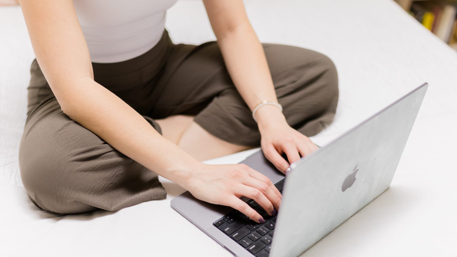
farthest of the olive green pants at column 159, row 95 and point column 361, row 213	olive green pants at column 159, row 95
camera range to the black keyboard at column 250, row 229 (mm)	1009
measured depth of point column 196, row 195 (mm)	1054
point column 4, row 96 camera depth (mm)	1395
